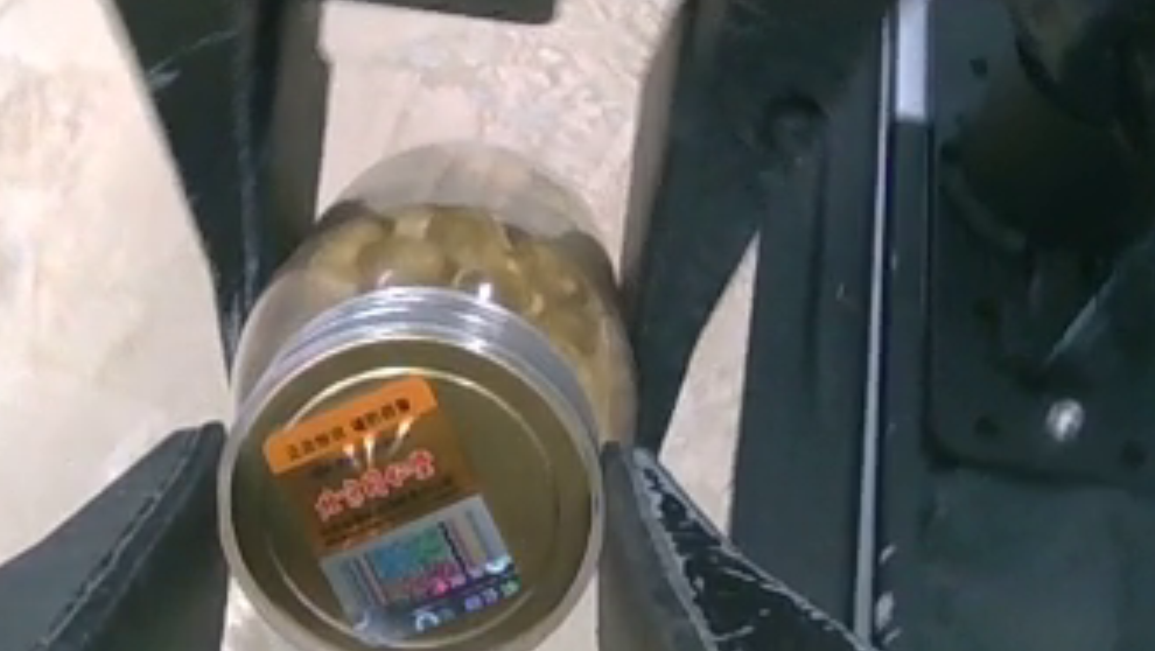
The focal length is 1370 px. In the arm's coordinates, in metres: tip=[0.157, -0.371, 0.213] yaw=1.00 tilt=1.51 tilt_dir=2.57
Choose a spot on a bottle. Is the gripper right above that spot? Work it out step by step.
Bottle: pixel (432, 372)
Spot straight below the gripper: (412, 477)
Offset right in the picture ≈ 0.002 m
Offset up in the picture ≈ 0.002 m
Picture right, in the arm's axes = (cos(yaw), sin(yaw)) = (cos(1.00), sin(1.00)) = (0.540, 0.841)
Picture up, in the arm's axes = (-sin(yaw), cos(yaw)) = (-0.841, 0.540)
Move = offset right × picture right + offset up × picture up = 0.002 × (0.540, 0.841) + 0.002 × (-0.841, 0.540) = (-0.001, 0.003) m
Goal = tip + move = (0.157, -0.371) + (-0.001, 0.003) = (0.156, -0.368) m
Distance to move = √((-0.001)² + 0.003²) = 0.003 m
Lined up (within 0.02 m)? 0.003 < 0.02, so yes
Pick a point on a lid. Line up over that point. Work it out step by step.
Lid: pixel (414, 502)
Spot straight below the gripper: (412, 477)
Offset right in the picture ≈ 0.001 m
Offset up in the picture ≈ -0.007 m
Picture right, in the arm's axes = (cos(yaw), sin(yaw)) = (cos(1.00), sin(1.00)) = (0.540, 0.841)
Picture up, in the arm's axes = (-sin(yaw), cos(yaw)) = (-0.841, 0.540)
Move = offset right × picture right + offset up × picture up = 0.001 × (0.540, 0.841) + (-0.007) × (-0.841, 0.540) = (0.006, -0.003) m
Goal = tip + move = (0.157, -0.371) + (0.006, -0.003) = (0.163, -0.374) m
Distance to move = √(0.006² + (-0.003)²) = 0.007 m
Already lined up (within 0.02 m)? 0.007 < 0.02, so yes
